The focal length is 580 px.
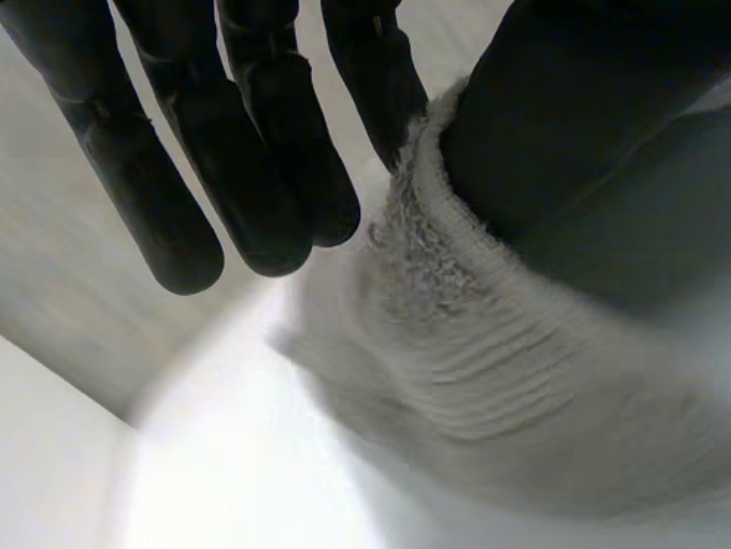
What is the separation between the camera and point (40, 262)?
0.568 m

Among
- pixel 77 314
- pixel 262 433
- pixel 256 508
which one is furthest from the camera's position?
pixel 77 314

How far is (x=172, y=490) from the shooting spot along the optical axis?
425mm

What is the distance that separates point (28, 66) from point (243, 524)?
0.458 meters

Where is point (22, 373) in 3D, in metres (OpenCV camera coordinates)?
(-0.332, 0.096, 0.541)

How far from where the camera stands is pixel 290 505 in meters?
0.315

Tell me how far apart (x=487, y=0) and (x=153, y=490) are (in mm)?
591

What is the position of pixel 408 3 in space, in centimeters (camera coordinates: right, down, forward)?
(4.5, -28.6, 61.3)

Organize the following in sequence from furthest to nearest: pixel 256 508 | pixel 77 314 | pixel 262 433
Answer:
pixel 77 314 > pixel 262 433 > pixel 256 508

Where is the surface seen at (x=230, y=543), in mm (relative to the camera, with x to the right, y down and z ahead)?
(-78, 156, 329)

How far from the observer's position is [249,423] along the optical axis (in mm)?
414

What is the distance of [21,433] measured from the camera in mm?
472

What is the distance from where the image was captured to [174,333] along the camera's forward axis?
0.629 metres

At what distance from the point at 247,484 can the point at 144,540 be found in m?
0.109

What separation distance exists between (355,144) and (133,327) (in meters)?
0.313

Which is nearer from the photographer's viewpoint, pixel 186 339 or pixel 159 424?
pixel 159 424

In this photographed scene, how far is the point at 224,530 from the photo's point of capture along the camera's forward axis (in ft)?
1.126

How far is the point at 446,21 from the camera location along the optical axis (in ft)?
2.067

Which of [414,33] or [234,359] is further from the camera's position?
[414,33]

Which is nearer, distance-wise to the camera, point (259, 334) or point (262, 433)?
point (262, 433)

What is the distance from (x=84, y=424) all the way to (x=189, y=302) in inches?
6.33

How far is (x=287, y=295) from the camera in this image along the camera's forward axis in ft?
1.777
